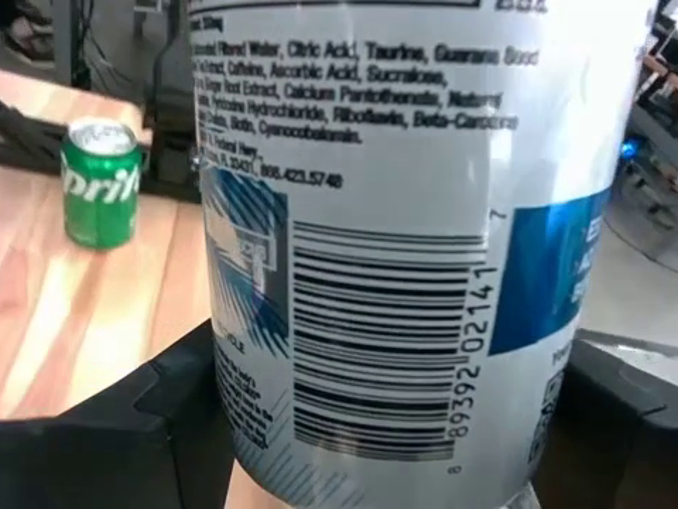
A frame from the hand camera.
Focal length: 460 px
[request] Find which of pixel 23,414 and pixel 295,328 lies farther from the camera.
[reply] pixel 23,414
[request] From the camera's point of view, which is nearer: pixel 254,250 or pixel 649,359?
[reply] pixel 254,250
[request] Is pixel 661,373 farther from the camera than pixel 197,396?
[reply] yes
[request] How much distance separates the camera from pixel 82,395? I need it in millimetres. A rough figure will do.
[reply] 366 mm
[request] how far between pixel 661,373 and pixel 23,414
I need it in millimetres. A rough figure will do.
[reply] 2453 mm
[request] Measure the straight-line distance from pixel 295,328 to pixel 254,250. I need it in millimetres. A rough figure will do.
[reply] 12 mm
